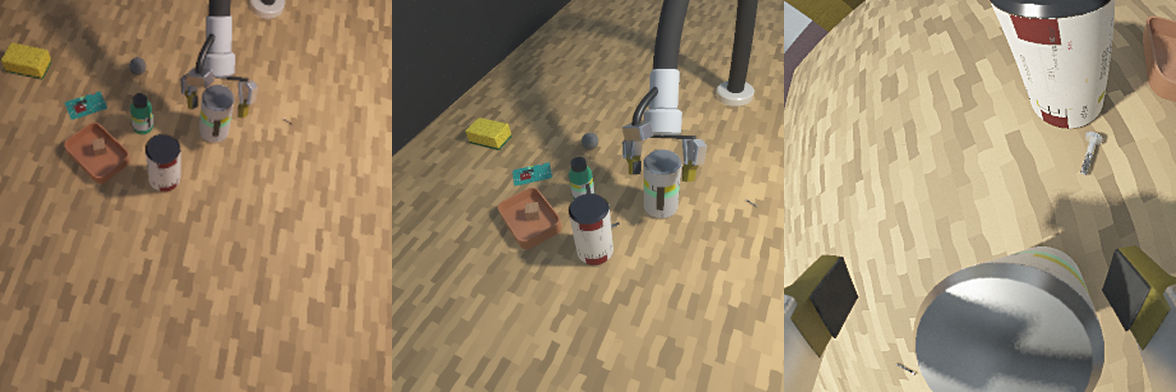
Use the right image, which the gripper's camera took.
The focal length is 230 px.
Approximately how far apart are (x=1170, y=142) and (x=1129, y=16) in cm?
15.9

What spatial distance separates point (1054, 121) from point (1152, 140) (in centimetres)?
8.7

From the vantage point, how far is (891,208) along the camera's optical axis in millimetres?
235

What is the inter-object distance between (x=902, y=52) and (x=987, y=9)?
135mm

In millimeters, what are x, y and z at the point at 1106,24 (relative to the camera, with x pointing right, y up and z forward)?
(61, 80, 79)

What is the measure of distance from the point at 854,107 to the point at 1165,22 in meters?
0.407

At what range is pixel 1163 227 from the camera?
5.60 inches

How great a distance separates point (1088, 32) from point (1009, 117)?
12.5cm

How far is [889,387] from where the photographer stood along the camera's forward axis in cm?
20.1

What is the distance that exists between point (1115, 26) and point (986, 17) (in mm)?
157

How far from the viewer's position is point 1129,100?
166mm

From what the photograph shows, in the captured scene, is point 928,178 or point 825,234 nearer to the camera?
point 928,178

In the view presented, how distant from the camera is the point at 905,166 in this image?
0.777ft

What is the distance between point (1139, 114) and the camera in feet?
0.528

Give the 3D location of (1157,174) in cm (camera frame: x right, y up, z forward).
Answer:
(14.2, 1.7, 15.0)

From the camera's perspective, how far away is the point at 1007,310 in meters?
0.060

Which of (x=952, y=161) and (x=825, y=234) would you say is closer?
(x=952, y=161)

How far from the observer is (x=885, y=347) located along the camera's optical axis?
8.30 inches

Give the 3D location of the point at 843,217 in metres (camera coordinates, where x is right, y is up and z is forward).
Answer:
(-0.174, -0.028, 0.263)

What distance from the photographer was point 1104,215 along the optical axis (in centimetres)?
16.2
